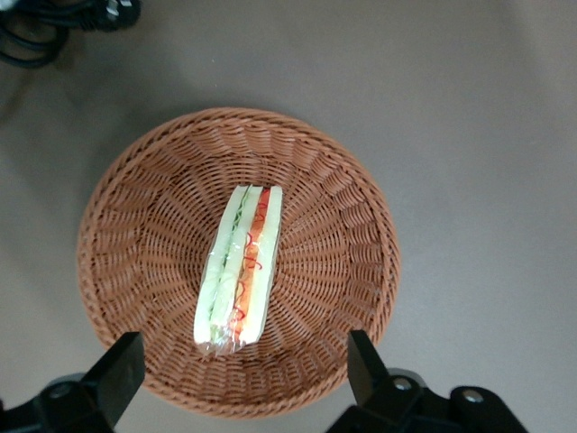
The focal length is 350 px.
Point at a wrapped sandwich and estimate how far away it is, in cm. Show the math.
Position in the image: (241, 270)
Edges: (206, 263), (274, 275)
Size in the image = √((274 - 206)² + (275 - 263)²) = 69 px
True size ≈ 5.5 cm
Distance = focal length × true size / size in the image = 350 × 5.5 / 69 = 27.9 cm
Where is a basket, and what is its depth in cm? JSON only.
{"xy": [347, 226], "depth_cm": 35.6}
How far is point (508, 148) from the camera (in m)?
0.366
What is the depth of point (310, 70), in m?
0.347
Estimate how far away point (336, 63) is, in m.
0.347
